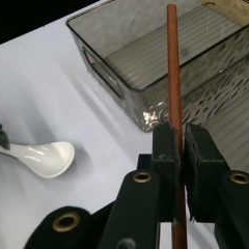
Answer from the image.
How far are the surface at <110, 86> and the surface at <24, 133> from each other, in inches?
roughly 4.9 inches
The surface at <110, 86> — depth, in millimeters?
273 millimeters or so.
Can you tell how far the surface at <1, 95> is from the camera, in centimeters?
That's 34.6 centimeters.
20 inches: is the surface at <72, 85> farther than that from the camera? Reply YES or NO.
NO.
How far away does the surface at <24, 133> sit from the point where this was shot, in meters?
That's 0.301 meters.
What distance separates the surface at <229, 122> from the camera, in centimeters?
Approximately 25.2 centimeters.
